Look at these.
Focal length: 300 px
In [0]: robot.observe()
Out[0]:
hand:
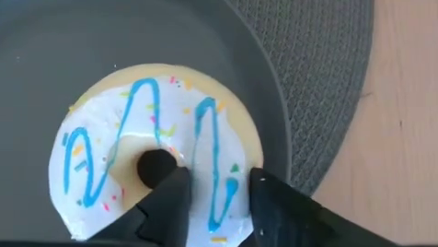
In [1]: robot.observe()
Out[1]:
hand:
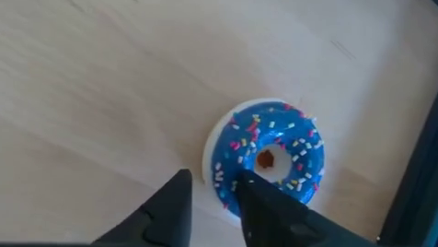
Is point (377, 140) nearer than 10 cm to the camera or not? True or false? False
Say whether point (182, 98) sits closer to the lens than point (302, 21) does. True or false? True
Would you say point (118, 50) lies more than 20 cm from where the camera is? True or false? False
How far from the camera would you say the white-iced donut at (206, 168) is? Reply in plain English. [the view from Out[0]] It's about 10.5 cm away.
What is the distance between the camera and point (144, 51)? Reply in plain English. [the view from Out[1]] Its depth is about 11.5 cm.
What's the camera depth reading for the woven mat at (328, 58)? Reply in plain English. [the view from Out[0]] That's 15.3 cm.
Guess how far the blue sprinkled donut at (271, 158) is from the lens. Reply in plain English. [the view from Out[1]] 12.1 cm or so.
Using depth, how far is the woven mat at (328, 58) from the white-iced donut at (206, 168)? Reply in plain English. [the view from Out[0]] They're about 8.8 cm apart.
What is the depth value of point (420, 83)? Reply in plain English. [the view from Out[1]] 17.6 cm or so.
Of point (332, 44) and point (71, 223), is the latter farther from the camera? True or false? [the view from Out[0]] False
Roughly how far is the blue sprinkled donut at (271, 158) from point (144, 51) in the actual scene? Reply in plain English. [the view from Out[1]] Just about 6.6 cm.
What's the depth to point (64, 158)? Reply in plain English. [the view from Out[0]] Around 10.6 cm.
